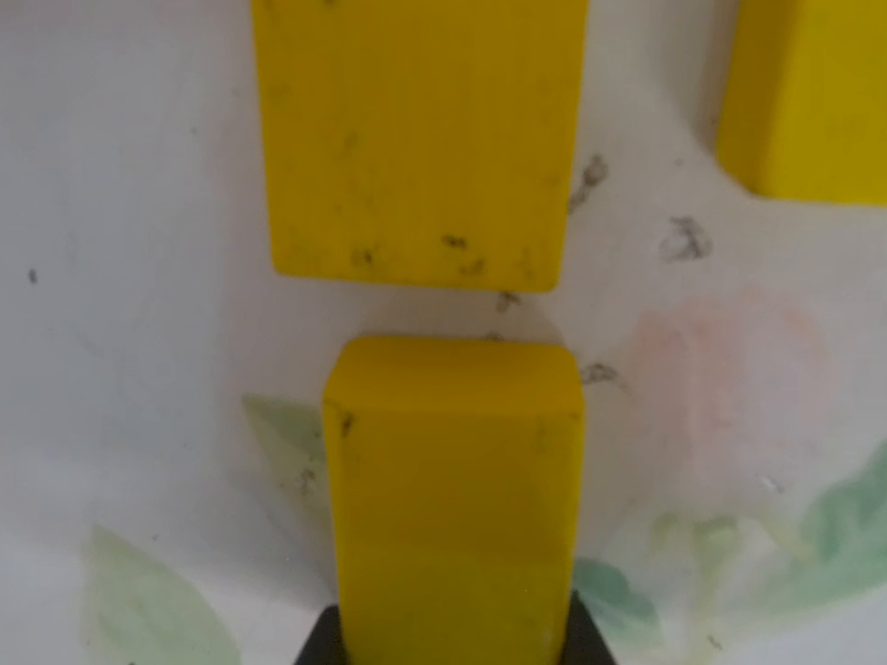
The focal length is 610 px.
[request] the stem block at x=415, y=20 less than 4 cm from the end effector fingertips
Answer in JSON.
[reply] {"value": false}
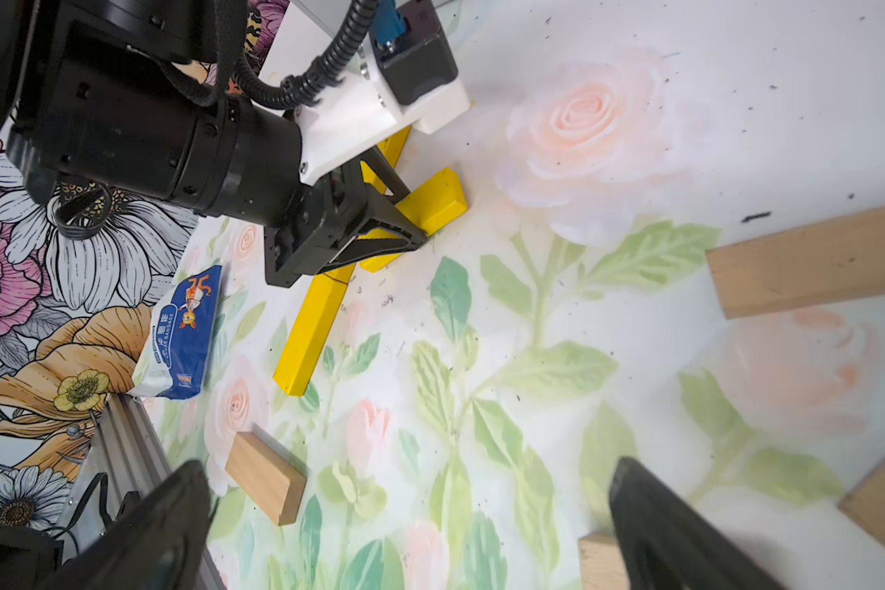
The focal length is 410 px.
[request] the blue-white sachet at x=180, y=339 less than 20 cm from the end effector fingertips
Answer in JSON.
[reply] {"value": false}
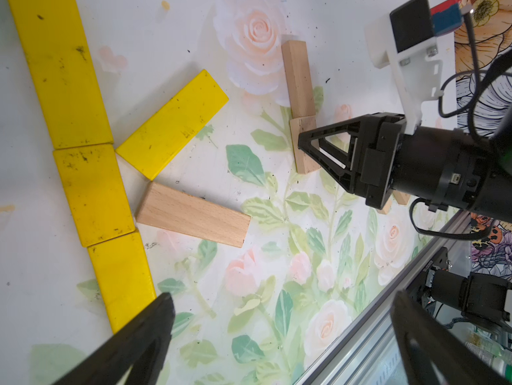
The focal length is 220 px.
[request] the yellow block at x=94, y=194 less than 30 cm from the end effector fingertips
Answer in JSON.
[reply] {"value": true}
